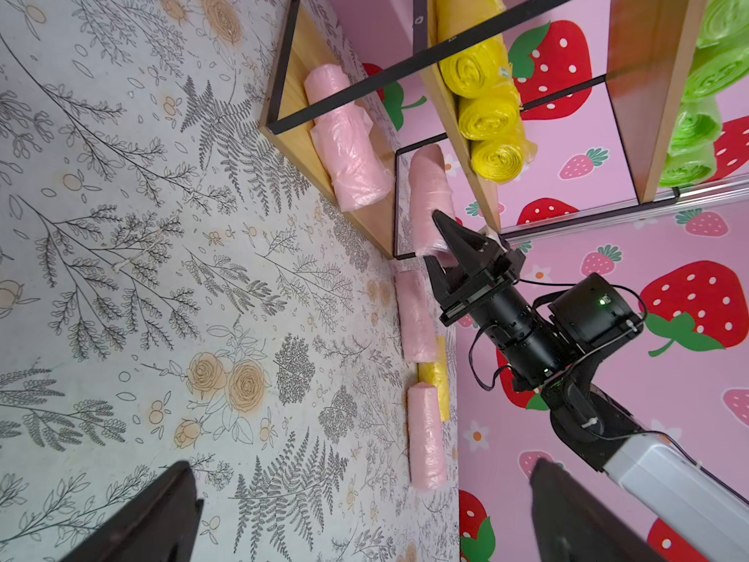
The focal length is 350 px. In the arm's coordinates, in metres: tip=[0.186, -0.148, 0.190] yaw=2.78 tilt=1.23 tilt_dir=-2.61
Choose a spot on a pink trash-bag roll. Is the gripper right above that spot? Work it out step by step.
Pink trash-bag roll: pixel (429, 181)
Going straight down, the gripper lands at: (64, 447)
Gap right in the picture ≈ 0.249 m
Gap up in the picture ≈ 0.258 m
Picture right, in the arm's axes = (cos(yaw), sin(yaw)) = (cos(2.78), sin(2.78)) = (-0.935, 0.354)
Picture up, in the arm's axes = (-sin(yaw), cos(yaw)) = (-0.354, -0.935)
Move = gap right × picture right + gap up × picture up = 0.249 × (-0.935, 0.354) + 0.258 × (-0.354, -0.935) = (-0.324, -0.153) m
New position = tip + move = (0.186, -0.148) + (-0.324, -0.153) = (-0.138, -0.301) m
Distance to move = √((-0.324)² + (-0.153)²) = 0.358 m
Lined up (within 0.02 m)? 0.358 ≥ 0.02, so no
